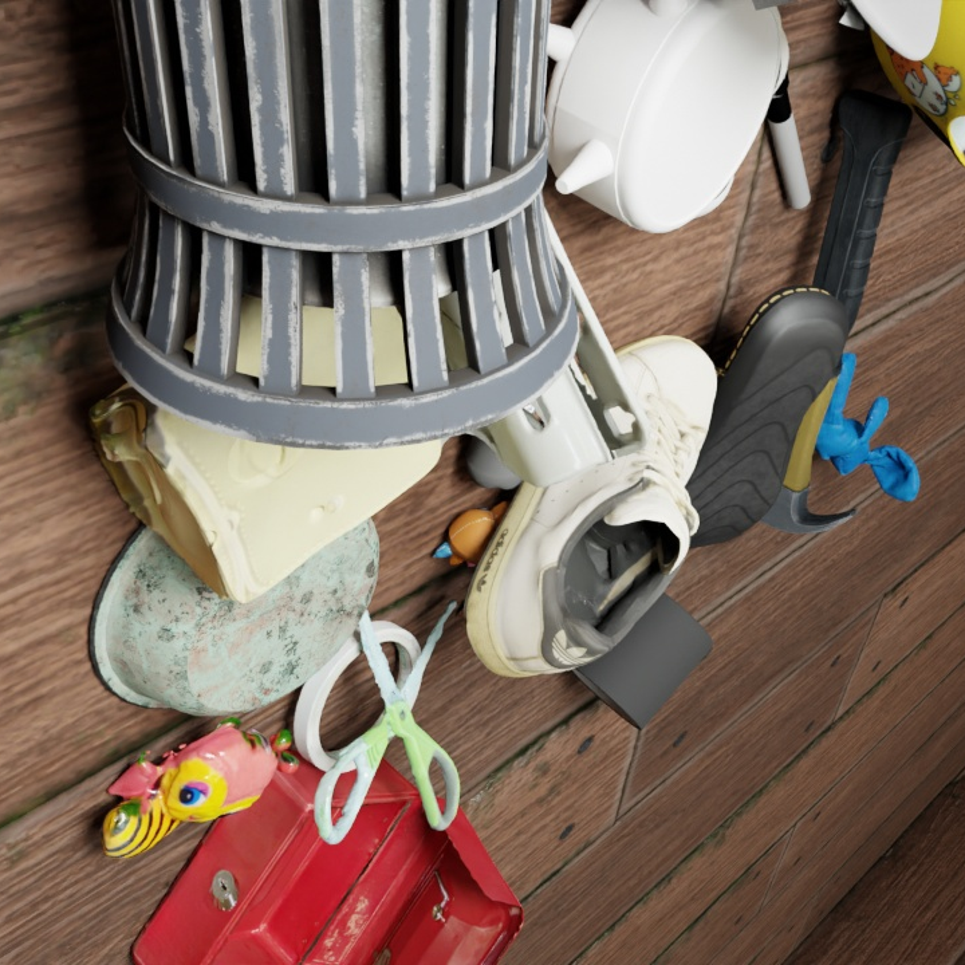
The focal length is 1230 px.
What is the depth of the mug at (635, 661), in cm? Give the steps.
Opposite edges: (604, 703), (692, 616)
Physical span across the line of sight ≈ 9.8 cm
Span in pixels = √((692 - 604)² + (703 - 616)²) = 124 px
Depth = focal length · physical span / span in pixels = 1230 · 9.8 / 124 = 97.2 cm
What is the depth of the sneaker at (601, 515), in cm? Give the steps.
Opposite edges: (699, 347), (502, 676)
Physical span across the line of sight ≈ 21.8 cm
Span in pixels = √((699 - 502)² + (676 - 347)²) = 383 px
Depth = focal length · physical span / span in pixels = 1230 · 21.8 / 383 = 70.0 cm
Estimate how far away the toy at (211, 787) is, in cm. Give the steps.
Opposite edges: (101, 828), (293, 740)
Physical span across the line of sight ≈ 10.9 cm
Span in pixels = √((293 - 101)² + (828 - 740)²) = 211 px
Depth = focal length · physical span / span in pixels = 1230 · 10.9 / 211 = 63.5 cm
